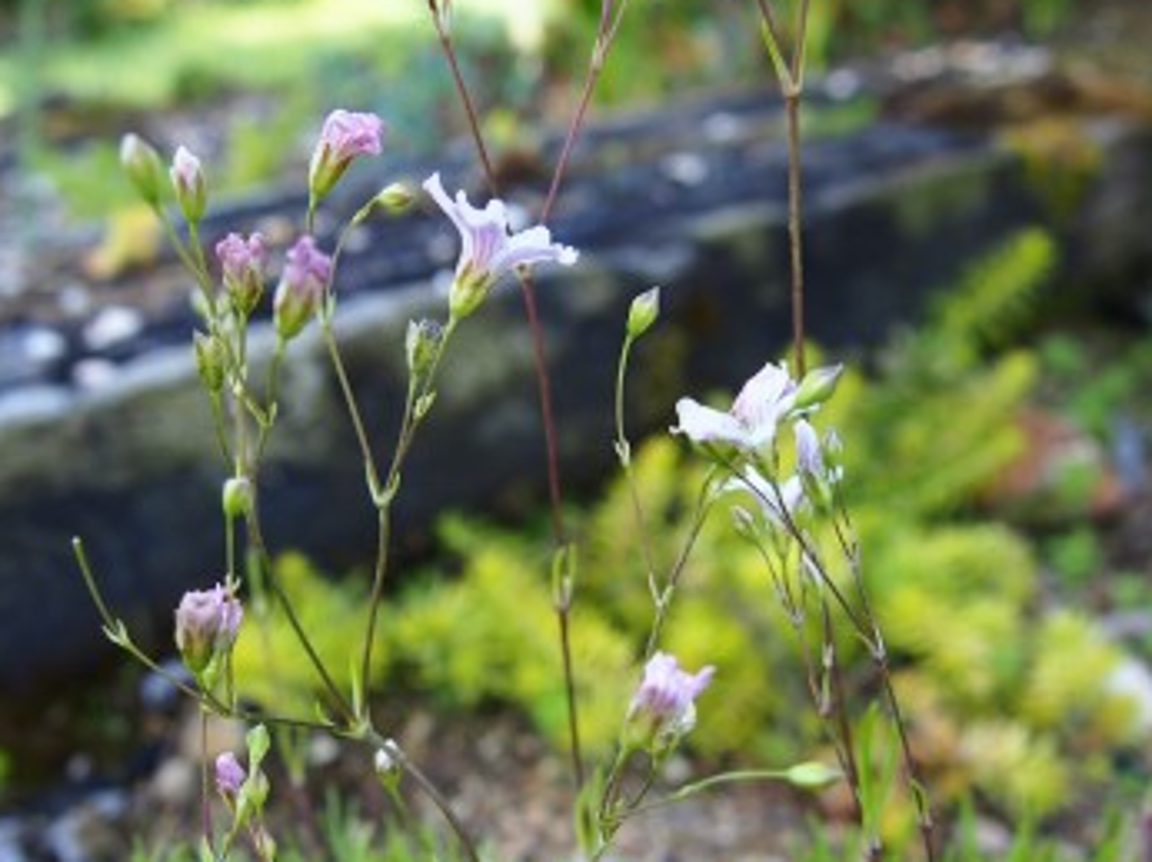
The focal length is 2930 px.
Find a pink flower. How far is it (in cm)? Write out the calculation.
Position in the image: (487, 247)
Endpoints: (427, 194), (574, 261)
Apparent span = √((574 − 427)² + (261 − 194)²) = 162 px
True span ≈ 1.2 cm
Distance from the camera = focal length × true span ÷ apparent span = 2930 × 1.2 ÷ 162 = 21.7 cm
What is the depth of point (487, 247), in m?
0.217
